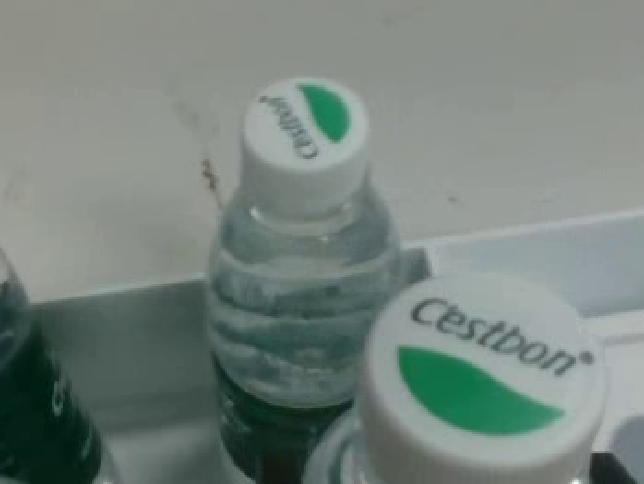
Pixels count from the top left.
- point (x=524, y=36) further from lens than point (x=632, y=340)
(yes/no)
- Yes
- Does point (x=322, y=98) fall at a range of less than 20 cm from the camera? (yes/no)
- No
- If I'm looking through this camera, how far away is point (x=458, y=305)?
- Roughly 15.8 cm
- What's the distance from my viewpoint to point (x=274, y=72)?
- Roughly 56.3 cm
